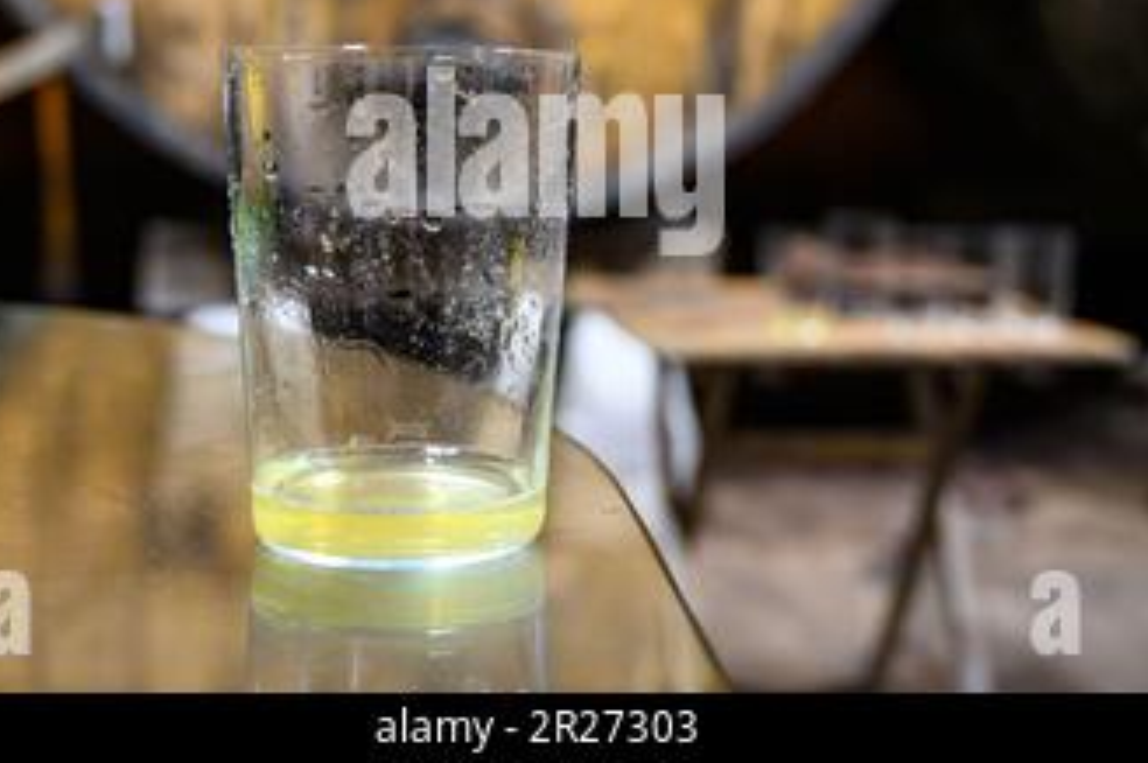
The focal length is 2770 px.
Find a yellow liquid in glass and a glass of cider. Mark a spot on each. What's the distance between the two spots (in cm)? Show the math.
Yellow liquid in glass: pixel (393, 505), depth ≈ 67.2 cm
Glass of cider: pixel (397, 292), depth ≈ 70.5 cm
Offset across the image ≈ 5.1 cm
Depth offset = 70.5 - 67.2 = 3.3 cm
Total distance = √(offset across the image² + depth offset²) = √(5.1² + 3.3²) = 6.1 cm
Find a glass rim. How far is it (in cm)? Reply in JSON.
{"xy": [397, 50], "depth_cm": 69.0}
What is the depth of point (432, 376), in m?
0.71
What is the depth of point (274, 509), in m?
0.66
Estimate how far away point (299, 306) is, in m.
0.70
